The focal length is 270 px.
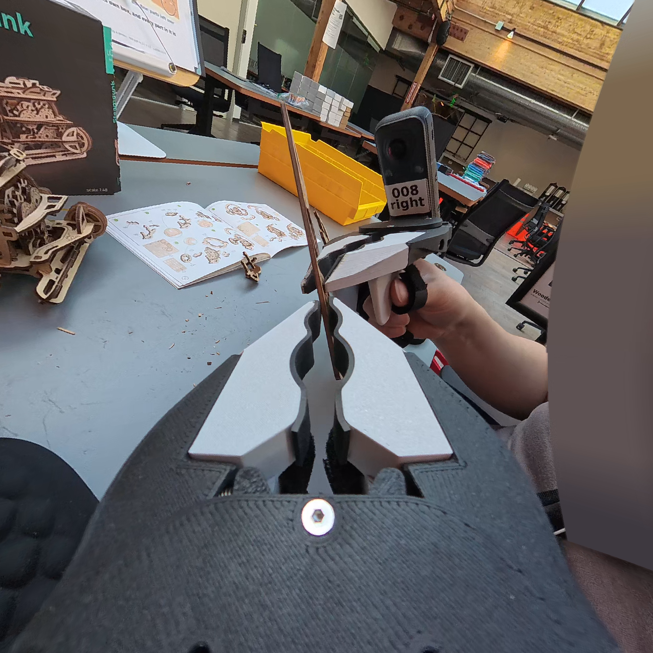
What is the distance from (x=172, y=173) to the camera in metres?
0.49

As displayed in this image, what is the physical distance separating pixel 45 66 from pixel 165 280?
8.45 inches

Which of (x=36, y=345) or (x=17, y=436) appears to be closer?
(x=17, y=436)

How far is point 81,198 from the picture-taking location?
33.7 cm

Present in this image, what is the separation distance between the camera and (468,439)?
68 mm

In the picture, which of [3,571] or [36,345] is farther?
[36,345]

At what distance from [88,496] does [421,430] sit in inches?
6.88

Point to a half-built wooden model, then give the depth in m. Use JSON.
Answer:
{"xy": [39, 233], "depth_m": 0.219}

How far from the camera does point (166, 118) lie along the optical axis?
10.036ft

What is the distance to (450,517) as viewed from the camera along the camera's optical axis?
0.05 meters

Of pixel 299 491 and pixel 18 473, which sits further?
pixel 299 491

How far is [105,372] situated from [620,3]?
8.26m

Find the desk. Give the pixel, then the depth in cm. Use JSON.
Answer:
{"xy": [141, 353], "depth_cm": 22.2}

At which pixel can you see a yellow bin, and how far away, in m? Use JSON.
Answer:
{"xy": [318, 169], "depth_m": 0.598}

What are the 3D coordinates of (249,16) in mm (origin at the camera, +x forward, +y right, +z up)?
(3982, -1125, 4506)

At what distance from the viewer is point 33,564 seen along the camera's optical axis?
11.6cm

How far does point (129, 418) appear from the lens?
0.18 m

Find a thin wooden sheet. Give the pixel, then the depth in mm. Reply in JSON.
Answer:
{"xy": [304, 198], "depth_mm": 155}

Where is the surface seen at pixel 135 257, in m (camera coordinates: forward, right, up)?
(0.298, -0.207, 0.074)

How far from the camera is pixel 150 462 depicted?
0.06 metres

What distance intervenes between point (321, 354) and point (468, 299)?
0.523ft
